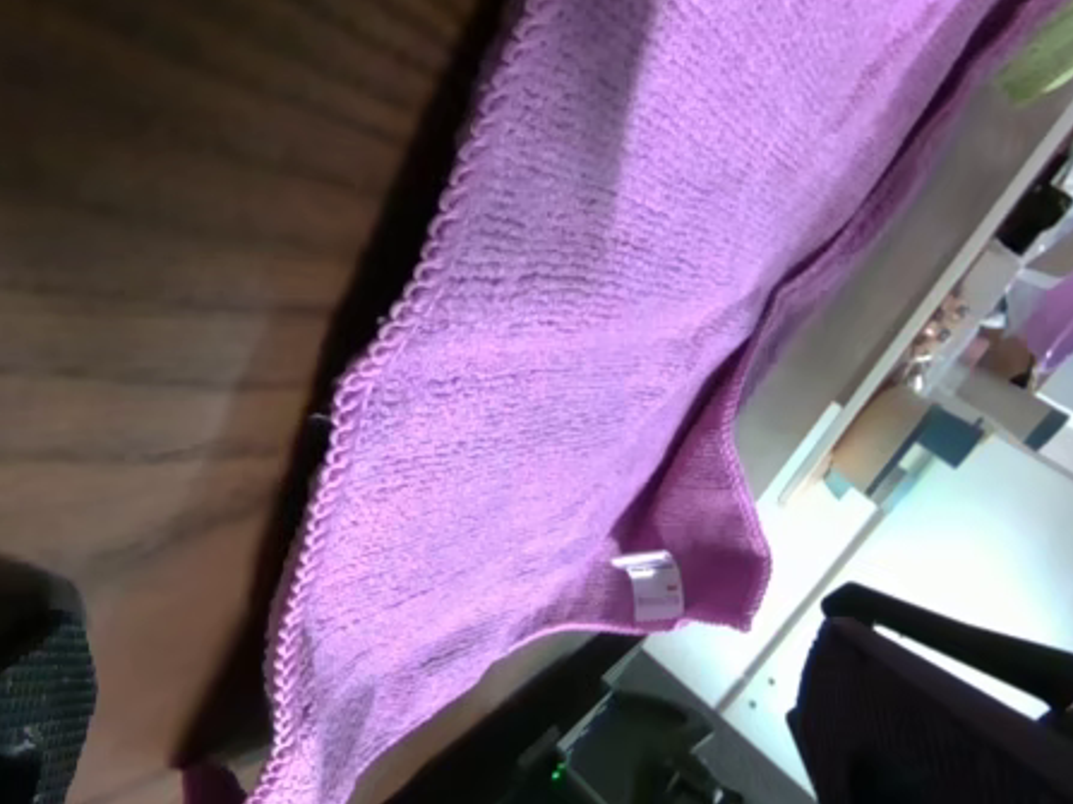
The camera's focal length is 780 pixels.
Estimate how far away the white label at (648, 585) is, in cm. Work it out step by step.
True size ≈ 2.5 cm
Opposite edges: (645, 553), (652, 619)
Size in the image = √((652 - 645)² + (619 - 553)²) = 66 px
Distance = focal length · true size / size in the image = 780 · 2.5 / 66 = 29.5 cm
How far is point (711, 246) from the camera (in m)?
0.186
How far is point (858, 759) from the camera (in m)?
0.082
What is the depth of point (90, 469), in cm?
8.7
